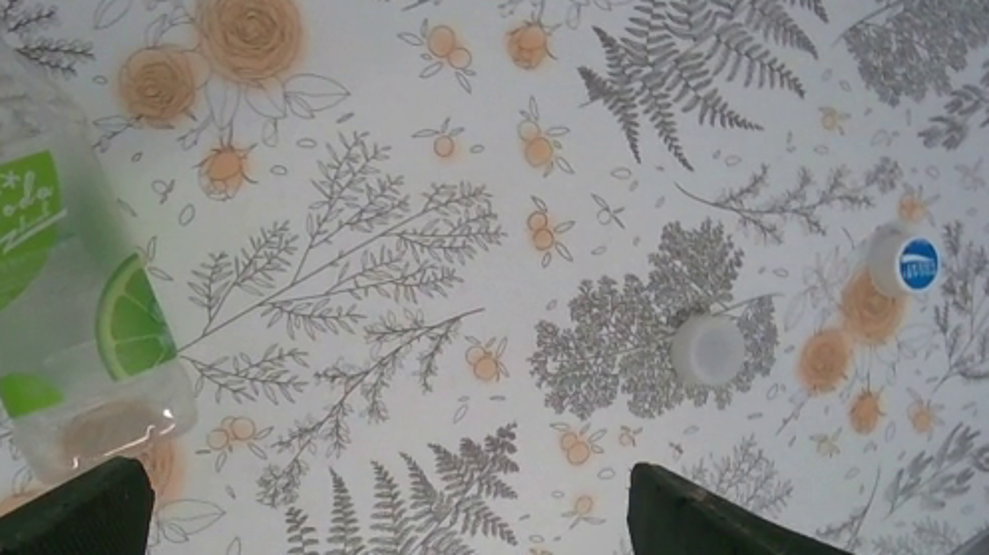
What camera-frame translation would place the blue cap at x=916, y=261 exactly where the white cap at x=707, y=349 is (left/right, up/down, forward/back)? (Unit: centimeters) 11.4 left, 4.4 down, 2.5 back
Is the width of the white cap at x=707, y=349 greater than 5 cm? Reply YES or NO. NO
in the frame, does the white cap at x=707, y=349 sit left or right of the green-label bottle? right
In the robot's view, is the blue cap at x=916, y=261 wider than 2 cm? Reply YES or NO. YES
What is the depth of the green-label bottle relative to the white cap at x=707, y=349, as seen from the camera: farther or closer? closer
